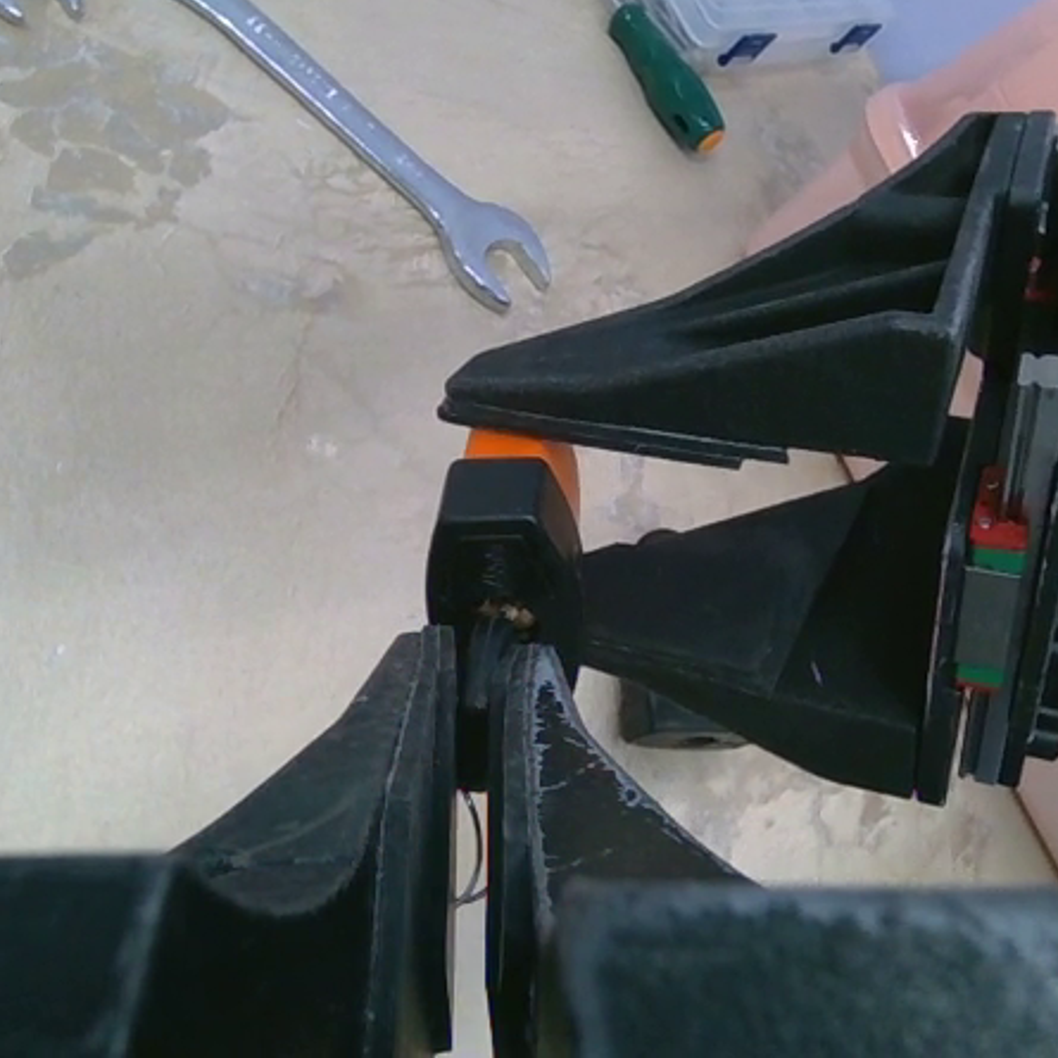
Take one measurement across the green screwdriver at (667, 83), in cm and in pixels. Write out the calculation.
True size ~ 8.9 cm
Opposite edges: (614, 17), (717, 145)
Size in pixels = sqrt((717 - 614)**2 + (145 - 17)**2) = 164 px
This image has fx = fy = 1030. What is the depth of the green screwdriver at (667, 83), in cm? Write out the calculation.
Depth = focal length * true size / size in pixels = 1030 * 8.9 / 164 = 55.9 cm
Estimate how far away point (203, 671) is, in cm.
31.7
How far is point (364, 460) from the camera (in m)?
0.38
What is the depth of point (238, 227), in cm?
38.1
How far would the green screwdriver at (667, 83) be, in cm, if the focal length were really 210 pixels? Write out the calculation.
Depth = focal length * true size / size in pixels = 210 * 8.9 / 164 = 11.4 cm
